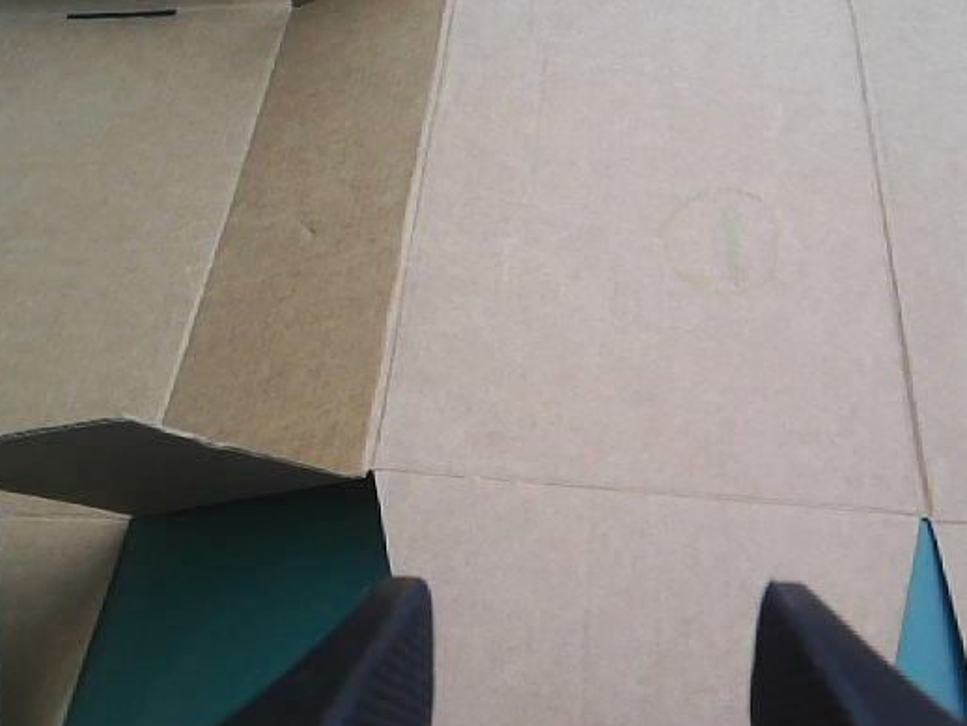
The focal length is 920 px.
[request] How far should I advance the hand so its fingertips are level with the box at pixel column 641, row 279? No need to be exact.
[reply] 24 centimeters
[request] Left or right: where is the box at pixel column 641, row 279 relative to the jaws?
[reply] right
